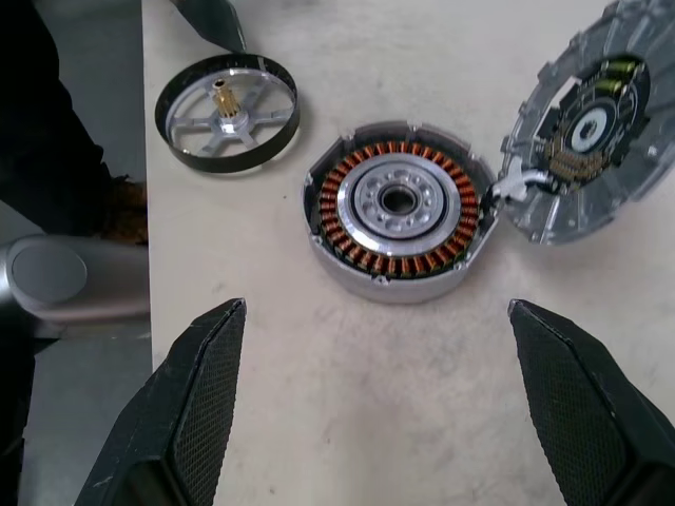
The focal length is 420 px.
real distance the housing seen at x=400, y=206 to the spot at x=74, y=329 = 0.323 m
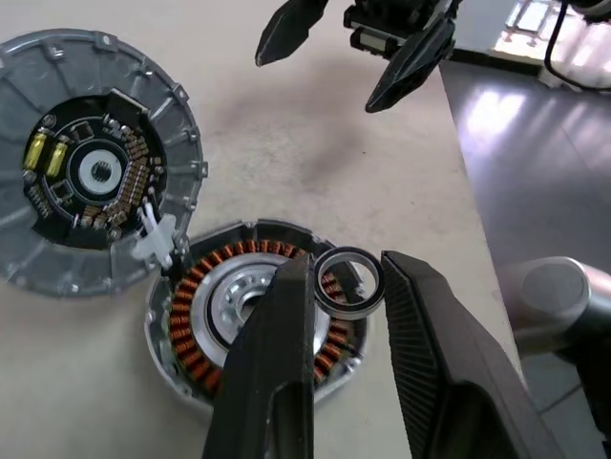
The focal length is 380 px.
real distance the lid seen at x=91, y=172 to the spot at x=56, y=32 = 0.044 m
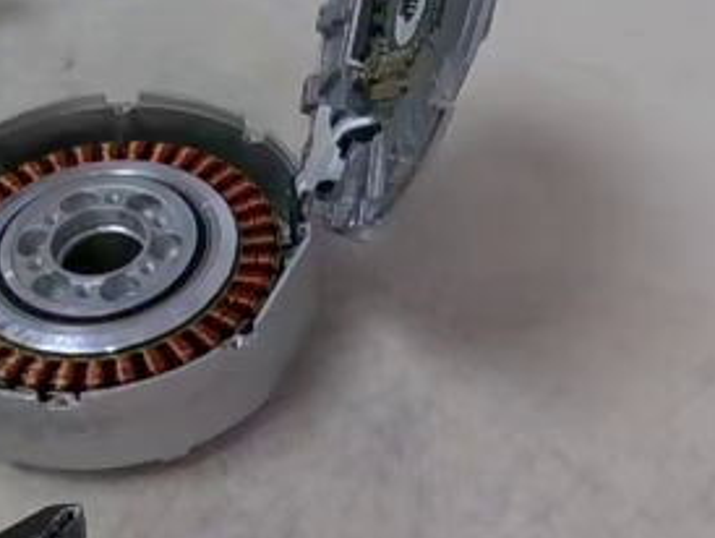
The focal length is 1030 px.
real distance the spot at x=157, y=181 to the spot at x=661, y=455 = 0.122 m
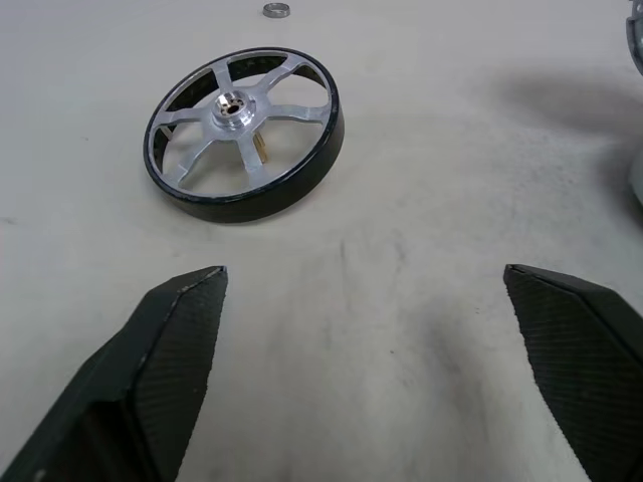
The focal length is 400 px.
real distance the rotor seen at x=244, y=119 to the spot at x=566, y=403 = 0.137 m
